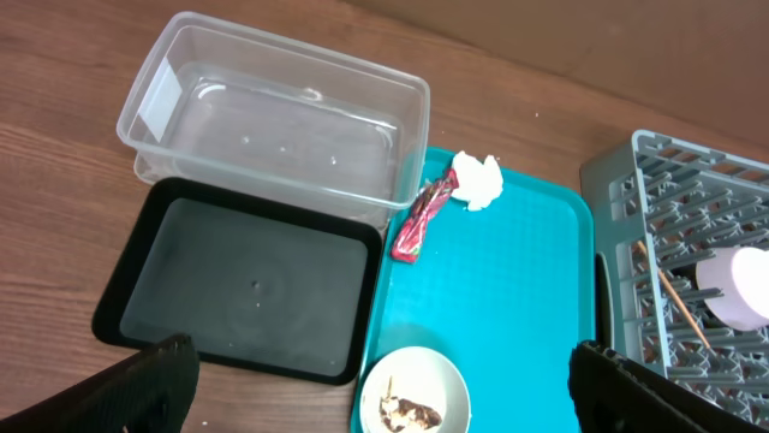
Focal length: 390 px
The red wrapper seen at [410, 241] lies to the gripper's right.
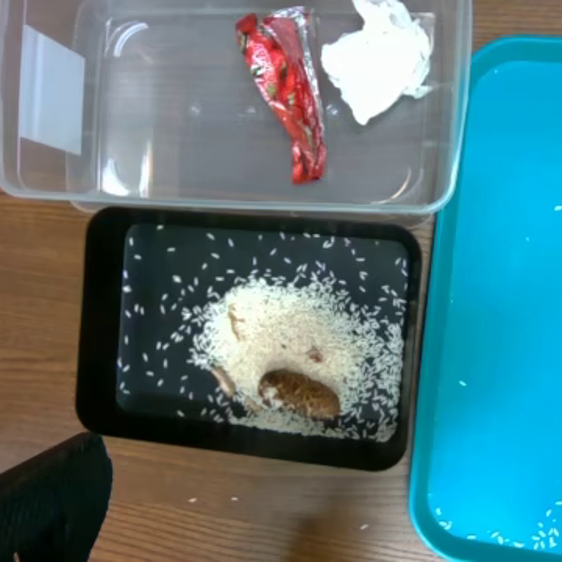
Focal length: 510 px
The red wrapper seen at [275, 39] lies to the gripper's left.
